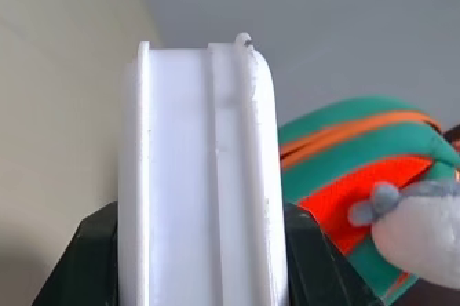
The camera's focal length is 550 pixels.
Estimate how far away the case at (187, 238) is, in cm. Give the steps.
Physical size ≈ 2.8 cm
Endpoints: (120, 243), (283, 231)
Size in pixels = √((283 - 120)² + (243 - 231)²) = 163 px
Distance from the camera = focal length · physical size / size in pixels = 550 · 2.8 / 163 = 9.4 cm
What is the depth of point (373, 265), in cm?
39.3
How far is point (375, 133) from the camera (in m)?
0.386
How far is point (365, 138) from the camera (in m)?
0.384
